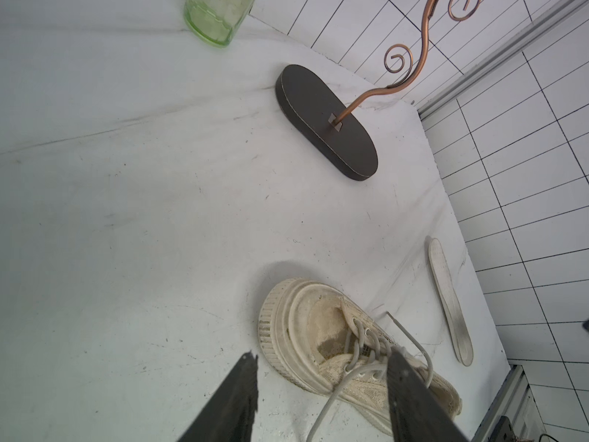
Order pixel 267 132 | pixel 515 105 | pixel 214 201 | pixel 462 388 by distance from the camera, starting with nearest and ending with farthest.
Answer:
pixel 214 201 → pixel 267 132 → pixel 462 388 → pixel 515 105

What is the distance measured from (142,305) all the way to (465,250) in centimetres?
70.4

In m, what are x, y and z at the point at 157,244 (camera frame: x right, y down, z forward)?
(-0.118, 0.019, 0.227)

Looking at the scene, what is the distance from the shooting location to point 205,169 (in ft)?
0.907

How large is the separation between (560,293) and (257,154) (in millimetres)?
732

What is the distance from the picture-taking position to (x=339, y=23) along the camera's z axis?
46.9 centimetres

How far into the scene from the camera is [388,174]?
1.673ft

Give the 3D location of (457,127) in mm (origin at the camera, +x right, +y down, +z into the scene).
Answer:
(488, -261, 702)

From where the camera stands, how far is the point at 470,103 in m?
0.676

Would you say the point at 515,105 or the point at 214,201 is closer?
the point at 214,201

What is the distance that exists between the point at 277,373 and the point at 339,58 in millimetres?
569

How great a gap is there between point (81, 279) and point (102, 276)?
0.037ft

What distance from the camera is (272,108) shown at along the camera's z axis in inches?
14.51

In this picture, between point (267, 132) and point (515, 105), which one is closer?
point (267, 132)

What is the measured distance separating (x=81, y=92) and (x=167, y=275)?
16.8 centimetres

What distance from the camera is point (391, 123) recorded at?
0.595 metres

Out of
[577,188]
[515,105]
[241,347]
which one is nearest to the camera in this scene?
[241,347]

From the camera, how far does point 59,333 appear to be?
178 millimetres

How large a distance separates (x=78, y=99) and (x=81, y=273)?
0.468ft

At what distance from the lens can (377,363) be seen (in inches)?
9.05

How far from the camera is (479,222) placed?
25.80 inches

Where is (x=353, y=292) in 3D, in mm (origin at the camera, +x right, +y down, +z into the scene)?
(85, 94, 343)
